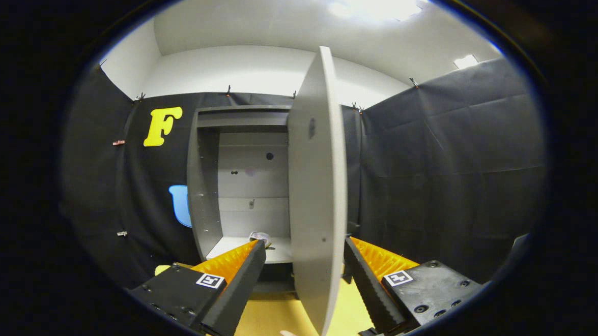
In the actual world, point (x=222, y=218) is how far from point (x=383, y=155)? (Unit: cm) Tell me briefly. The 3D distance between point (x=222, y=218) and point (x=383, y=155) comes to 111.3 cm.
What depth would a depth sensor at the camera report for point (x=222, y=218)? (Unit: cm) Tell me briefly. The camera is separated from point (x=222, y=218) by 73.1 cm.
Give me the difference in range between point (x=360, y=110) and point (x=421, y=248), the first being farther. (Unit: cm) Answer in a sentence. The offset in depth of point (x=360, y=110) relative to point (x=421, y=248) is 64.6 cm.
